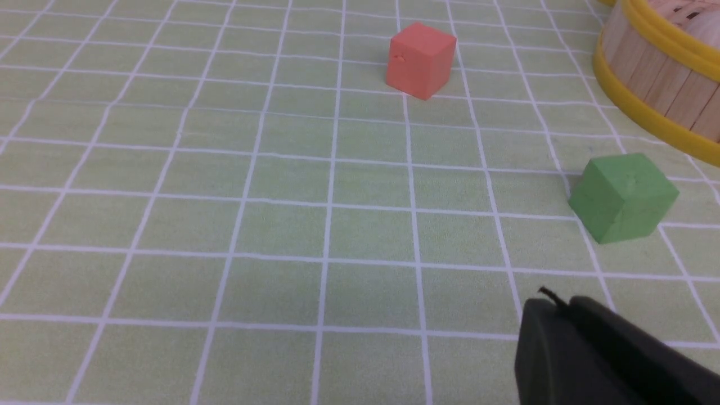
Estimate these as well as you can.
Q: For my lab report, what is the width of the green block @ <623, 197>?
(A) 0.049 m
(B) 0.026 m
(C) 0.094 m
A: A
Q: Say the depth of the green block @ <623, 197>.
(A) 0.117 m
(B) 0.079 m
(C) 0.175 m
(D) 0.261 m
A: D
